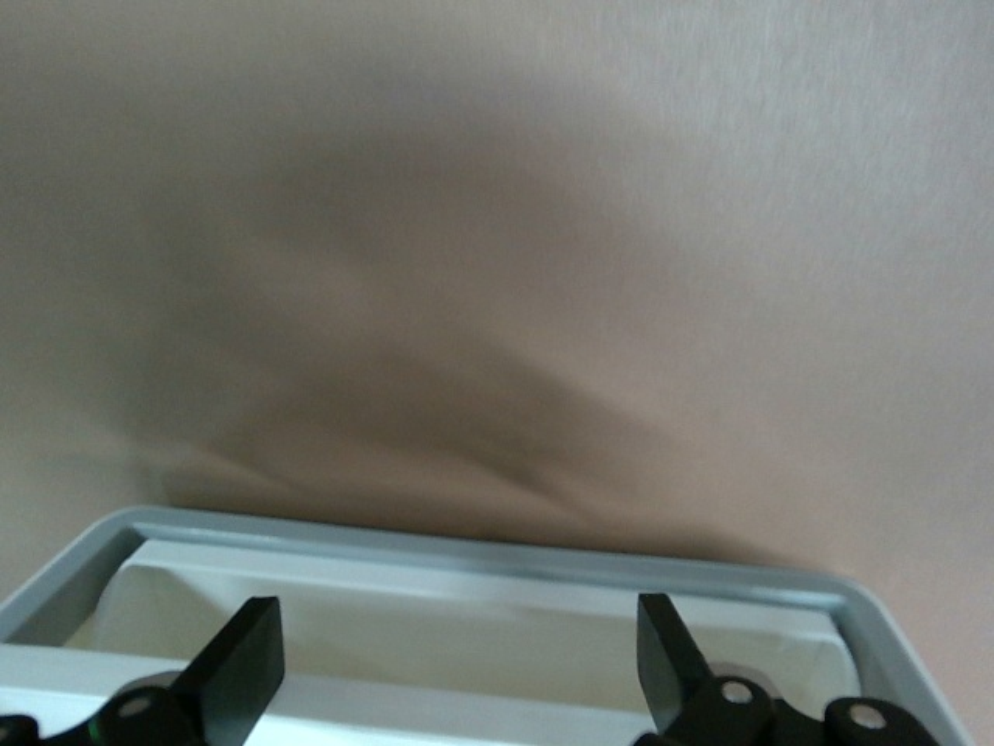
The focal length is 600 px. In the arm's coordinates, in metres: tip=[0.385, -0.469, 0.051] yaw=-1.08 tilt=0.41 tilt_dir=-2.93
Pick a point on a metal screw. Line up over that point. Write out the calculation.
Metal screw: pixel (864, 715)
Spot straight below the gripper: (491, 478)
Gap right in the picture: about 0.074 m
Gap up in the picture: about 0.040 m, after correcting for the viewing angle (in raw pixels, the point is below the landing spot)
Picture right, in the arm's axes = (cos(yaw), sin(yaw)) = (cos(-1.08), sin(-1.08)) = (0.471, -0.882)
Picture up, in the arm's axes = (-sin(yaw), cos(yaw)) = (0.882, 0.471)
Move = gap right * picture right + gap up * picture up = 0.074 * (0.471, -0.882) + 0.040 * (0.882, 0.471) = (0.070, -0.046) m
Goal = tip + move = (0.385, -0.469) + (0.070, -0.046) = (0.455, -0.515) m
Distance to move = sqrt(0.070^2 + (-0.046)^2) = 0.084 m
Lined up already (within 0.02 m)? 0.084 >= 0.02, so no
